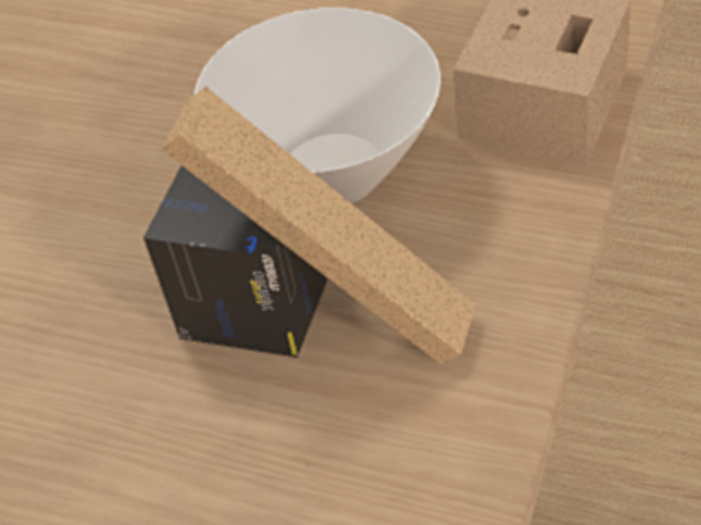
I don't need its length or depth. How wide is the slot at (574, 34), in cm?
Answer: around 1.7 cm
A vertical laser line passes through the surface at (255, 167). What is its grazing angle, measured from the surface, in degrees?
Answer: around 43°
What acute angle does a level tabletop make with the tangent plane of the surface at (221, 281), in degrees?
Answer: around 90°
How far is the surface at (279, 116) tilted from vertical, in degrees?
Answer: around 33°
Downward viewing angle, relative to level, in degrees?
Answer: around 48°
